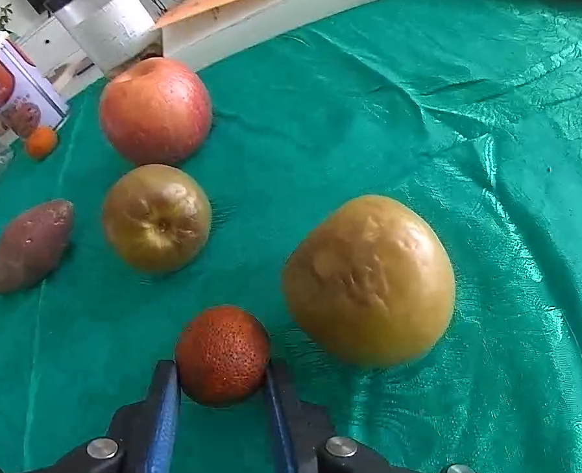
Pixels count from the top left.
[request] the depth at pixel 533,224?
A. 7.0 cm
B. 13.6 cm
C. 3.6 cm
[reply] B.
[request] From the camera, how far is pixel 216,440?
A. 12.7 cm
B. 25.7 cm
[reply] A.
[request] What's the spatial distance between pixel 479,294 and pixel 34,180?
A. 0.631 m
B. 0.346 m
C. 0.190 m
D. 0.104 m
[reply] B.
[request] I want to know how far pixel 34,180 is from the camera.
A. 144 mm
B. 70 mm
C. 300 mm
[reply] C.
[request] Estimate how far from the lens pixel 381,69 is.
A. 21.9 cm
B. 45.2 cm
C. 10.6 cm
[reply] A.
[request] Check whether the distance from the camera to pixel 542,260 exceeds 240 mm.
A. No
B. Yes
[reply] A.
